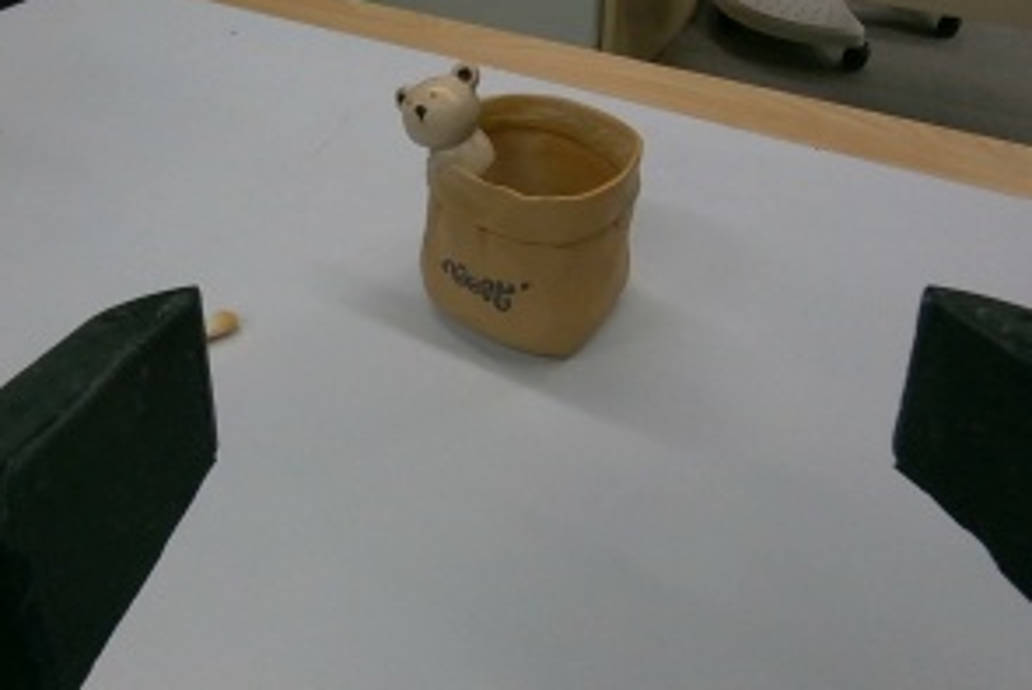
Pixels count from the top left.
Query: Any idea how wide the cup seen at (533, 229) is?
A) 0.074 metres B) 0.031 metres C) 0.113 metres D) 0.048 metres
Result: A
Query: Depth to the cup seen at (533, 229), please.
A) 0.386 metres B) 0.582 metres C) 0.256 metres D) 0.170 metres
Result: C
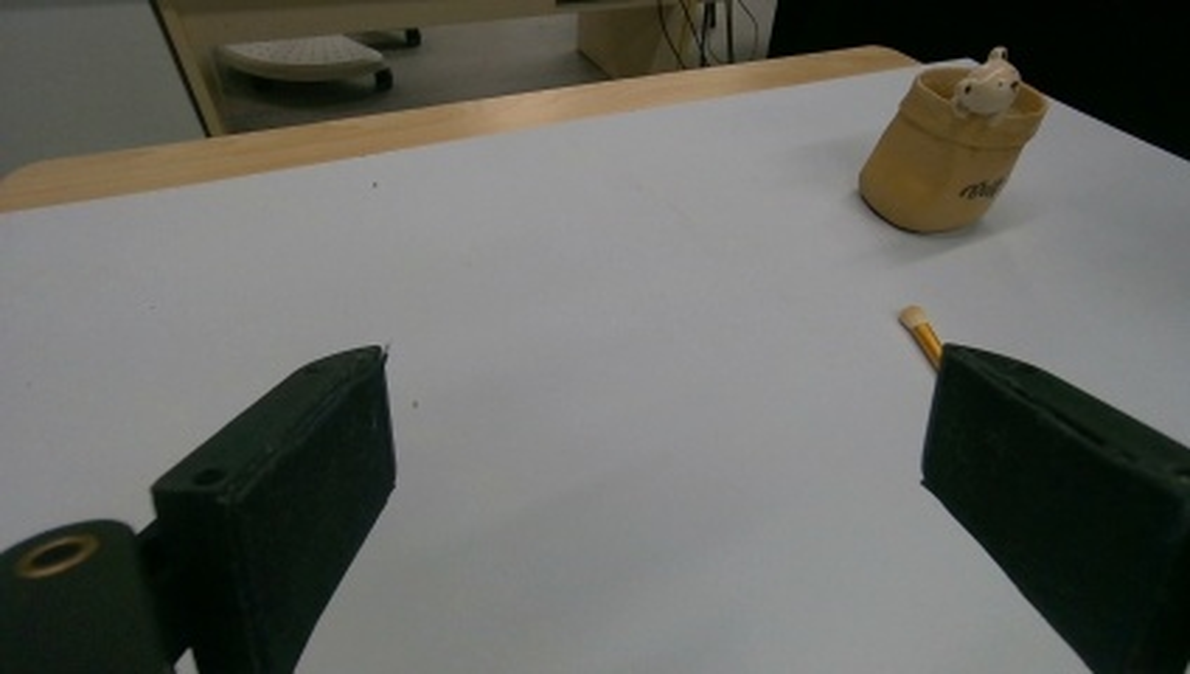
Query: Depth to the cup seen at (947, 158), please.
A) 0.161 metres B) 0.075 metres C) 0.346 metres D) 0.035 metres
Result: C
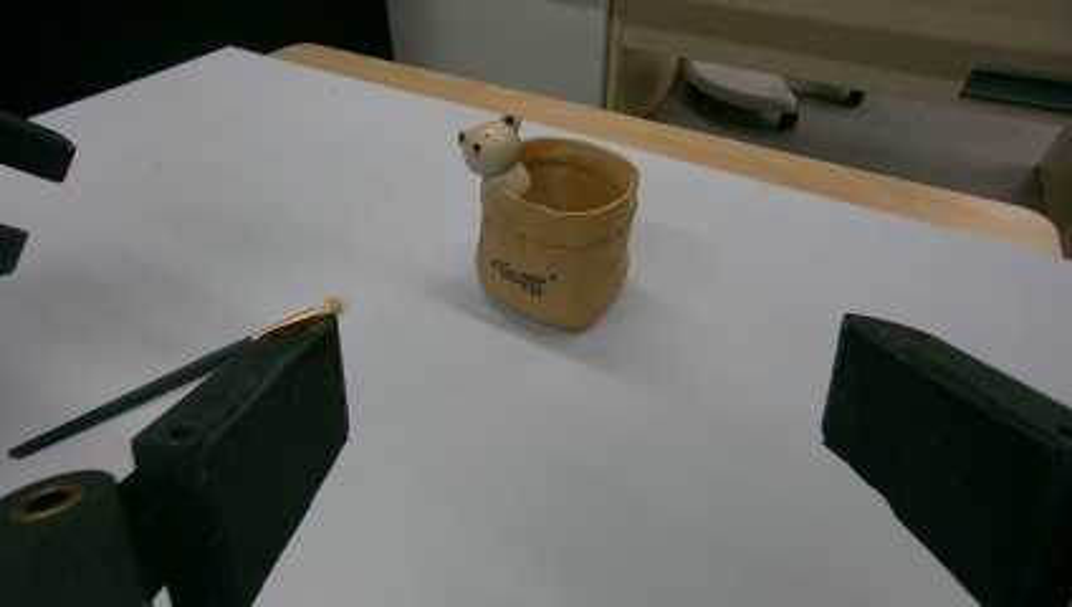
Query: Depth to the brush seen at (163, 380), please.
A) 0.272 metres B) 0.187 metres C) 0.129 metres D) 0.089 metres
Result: A
